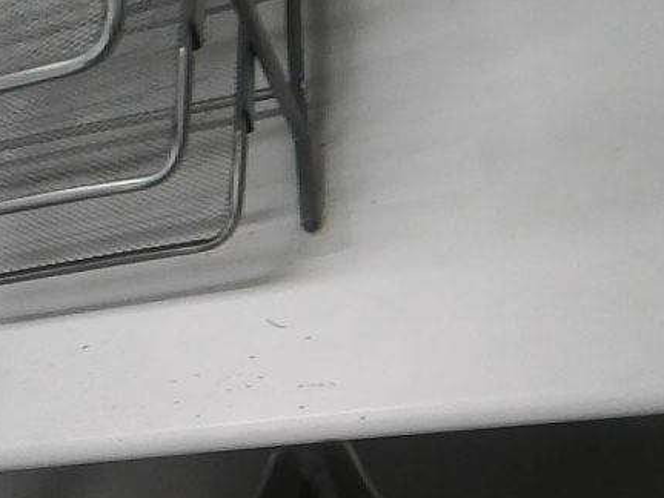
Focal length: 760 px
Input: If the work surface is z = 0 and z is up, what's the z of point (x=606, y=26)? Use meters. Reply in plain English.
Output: Point (x=606, y=26) is 0.000 m above the work surface.
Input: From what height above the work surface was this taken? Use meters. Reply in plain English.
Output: The camera is 0.349 m above the work surface.
